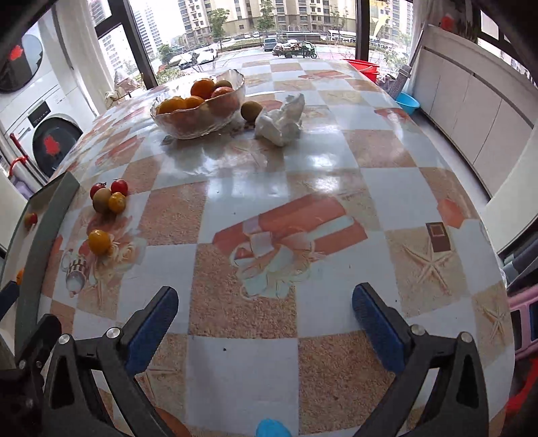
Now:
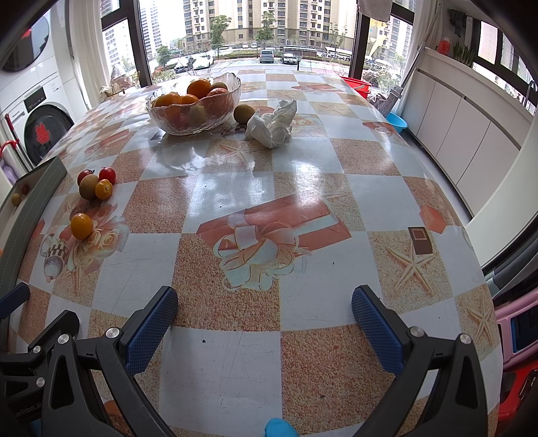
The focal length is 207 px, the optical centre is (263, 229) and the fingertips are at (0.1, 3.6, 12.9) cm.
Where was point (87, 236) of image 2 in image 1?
[106, 251]
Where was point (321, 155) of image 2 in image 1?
[334, 149]
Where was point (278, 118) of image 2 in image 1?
[287, 113]
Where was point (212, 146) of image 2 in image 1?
[222, 148]
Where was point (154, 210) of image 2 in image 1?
[168, 221]
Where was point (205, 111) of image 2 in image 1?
[211, 113]
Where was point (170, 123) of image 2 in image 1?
[177, 129]
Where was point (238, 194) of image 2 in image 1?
[251, 198]
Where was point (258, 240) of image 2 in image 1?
[273, 246]
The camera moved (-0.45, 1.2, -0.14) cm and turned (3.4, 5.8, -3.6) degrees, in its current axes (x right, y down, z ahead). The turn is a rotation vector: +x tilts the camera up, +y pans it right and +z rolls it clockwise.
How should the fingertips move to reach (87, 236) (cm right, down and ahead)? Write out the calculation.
Same point in image 1: (106, 251)
Lens distortion: too large to triangulate
Depth by eye ≈ 13.6 cm
Right of the camera ≈ -15.8 cm
Down from the camera ≈ 0.6 cm
Offset = (right, down, depth) - fingertips = (-15.8, 0.6, 13.6) - (0.1, 3.6, 12.9) = (-15.9, -3.0, 0.7) cm
If I closed now, would that point be between the fingertips? no
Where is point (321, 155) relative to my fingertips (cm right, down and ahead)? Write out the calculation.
Same point in image 1: (334, 149)
Lens distortion: too large to triangulate
Depth by eye ≈ 18.9 cm
Right of the camera ≈ 5.8 cm
Down from the camera ≈ -7.4 cm
Offset = (right, down, depth) - fingertips = (5.8, -7.4, 18.9) - (0.1, 3.6, 12.9) = (5.7, -11.0, 6.0) cm
If I closed now, would that point be between the fingertips? no
